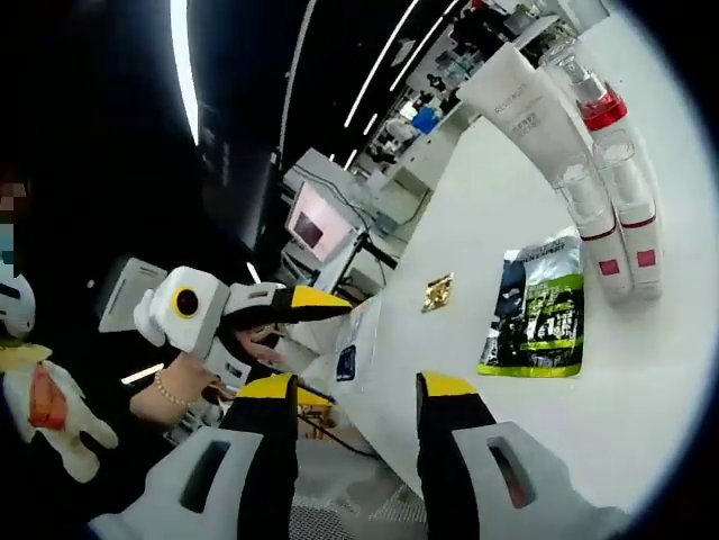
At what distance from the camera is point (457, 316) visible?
0.988 ft

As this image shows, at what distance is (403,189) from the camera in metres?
3.754

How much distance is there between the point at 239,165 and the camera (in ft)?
2.046

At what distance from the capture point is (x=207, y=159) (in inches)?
26.05

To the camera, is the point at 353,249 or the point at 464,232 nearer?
the point at 464,232

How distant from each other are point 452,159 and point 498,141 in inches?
13.50

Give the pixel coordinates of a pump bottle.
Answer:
[602,113]

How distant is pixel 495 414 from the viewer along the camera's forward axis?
0.154m

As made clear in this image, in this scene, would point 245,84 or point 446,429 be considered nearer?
point 446,429

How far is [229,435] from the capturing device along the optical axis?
5.2cm

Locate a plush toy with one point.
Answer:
[39,406]

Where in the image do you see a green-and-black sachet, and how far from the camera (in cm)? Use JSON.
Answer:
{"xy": [539, 308], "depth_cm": 17.6}

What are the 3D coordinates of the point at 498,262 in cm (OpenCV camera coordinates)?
(19.4, -1.2, 28.1)

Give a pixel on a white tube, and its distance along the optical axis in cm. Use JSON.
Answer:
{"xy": [524, 102], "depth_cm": 9.3}

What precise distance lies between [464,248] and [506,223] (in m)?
0.095

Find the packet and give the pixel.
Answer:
(354, 344)

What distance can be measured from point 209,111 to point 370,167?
206.90 inches

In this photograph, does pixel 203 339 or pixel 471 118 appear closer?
pixel 203 339

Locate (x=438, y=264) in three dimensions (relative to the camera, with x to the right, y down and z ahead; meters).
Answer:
(0.163, -0.012, 0.444)

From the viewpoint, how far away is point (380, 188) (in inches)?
139.63

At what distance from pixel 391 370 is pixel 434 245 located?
29.7 cm

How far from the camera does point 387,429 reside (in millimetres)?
269
